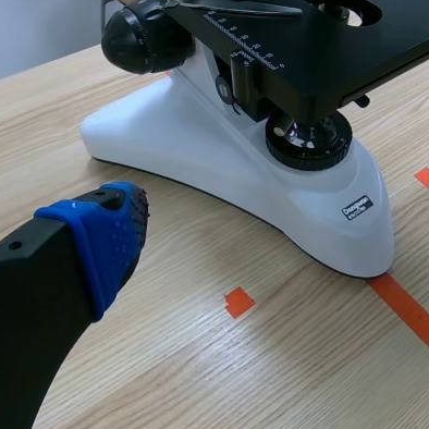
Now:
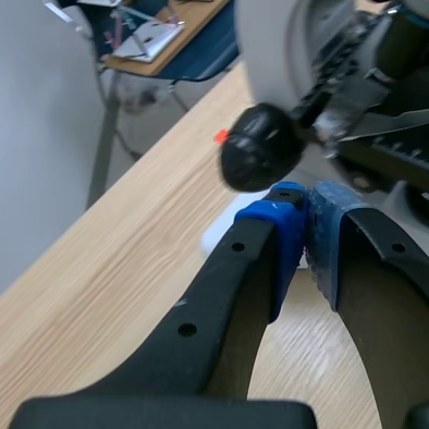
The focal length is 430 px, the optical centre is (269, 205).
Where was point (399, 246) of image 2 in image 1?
on the gripper
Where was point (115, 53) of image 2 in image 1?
out of view
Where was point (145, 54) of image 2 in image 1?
out of view
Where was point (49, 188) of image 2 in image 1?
hidden
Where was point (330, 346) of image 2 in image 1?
[158, 250]
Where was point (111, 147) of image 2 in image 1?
hidden
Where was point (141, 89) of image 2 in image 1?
hidden
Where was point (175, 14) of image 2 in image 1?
out of view
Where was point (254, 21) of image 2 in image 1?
out of view
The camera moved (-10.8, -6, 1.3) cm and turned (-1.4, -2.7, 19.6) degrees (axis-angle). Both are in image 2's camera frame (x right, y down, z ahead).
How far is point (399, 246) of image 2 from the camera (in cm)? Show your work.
Same point in image 1: it moves with the camera, so can't triangulate
Estimated depth ≈ 9.3 cm
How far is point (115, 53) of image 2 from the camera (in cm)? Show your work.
Same point in image 1: out of view, so can't triangulate
Estimated depth ≈ 119.8 cm
